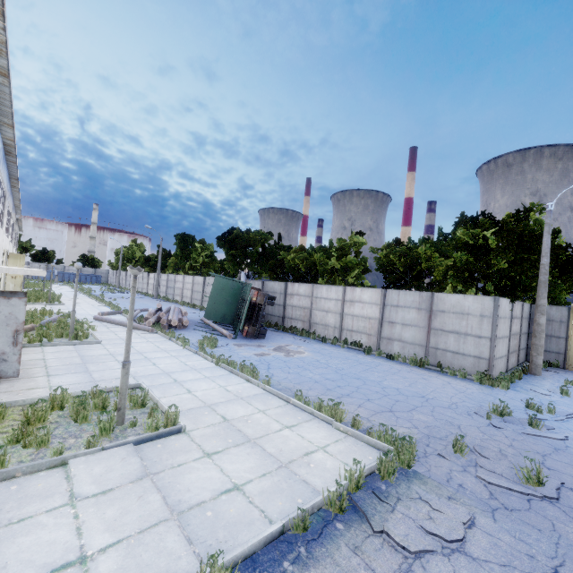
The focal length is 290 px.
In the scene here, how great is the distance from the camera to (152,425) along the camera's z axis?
18.4 feet

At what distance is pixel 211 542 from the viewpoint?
11.5ft

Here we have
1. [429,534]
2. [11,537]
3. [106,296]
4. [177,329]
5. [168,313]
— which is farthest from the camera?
[106,296]

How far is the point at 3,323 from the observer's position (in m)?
7.52

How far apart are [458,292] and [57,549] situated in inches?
769

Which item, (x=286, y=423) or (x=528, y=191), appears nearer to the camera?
(x=286, y=423)

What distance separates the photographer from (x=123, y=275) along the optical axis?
60.9 m

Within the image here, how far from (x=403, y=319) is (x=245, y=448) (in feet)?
42.0

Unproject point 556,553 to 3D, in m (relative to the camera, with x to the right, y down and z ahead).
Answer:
(3.62, 3.58, 3.84)

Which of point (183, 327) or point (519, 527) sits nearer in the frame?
point (519, 527)

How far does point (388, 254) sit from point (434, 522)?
1757 centimetres

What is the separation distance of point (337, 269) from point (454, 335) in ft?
31.9

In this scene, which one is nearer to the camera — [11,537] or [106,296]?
[11,537]

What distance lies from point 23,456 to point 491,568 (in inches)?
277

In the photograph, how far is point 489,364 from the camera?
504 inches

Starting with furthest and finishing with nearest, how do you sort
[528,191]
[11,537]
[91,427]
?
[528,191] > [91,427] > [11,537]

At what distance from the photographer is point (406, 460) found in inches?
222

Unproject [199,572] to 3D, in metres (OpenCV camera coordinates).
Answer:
(-0.91, 2.99, 2.99)

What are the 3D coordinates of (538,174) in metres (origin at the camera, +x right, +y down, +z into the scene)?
(62.35, -27.80, 70.88)

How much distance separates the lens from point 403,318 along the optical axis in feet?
52.5

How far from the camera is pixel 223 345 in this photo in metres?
14.6

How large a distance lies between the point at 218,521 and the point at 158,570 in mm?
867

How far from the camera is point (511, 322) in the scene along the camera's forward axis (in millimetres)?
14703
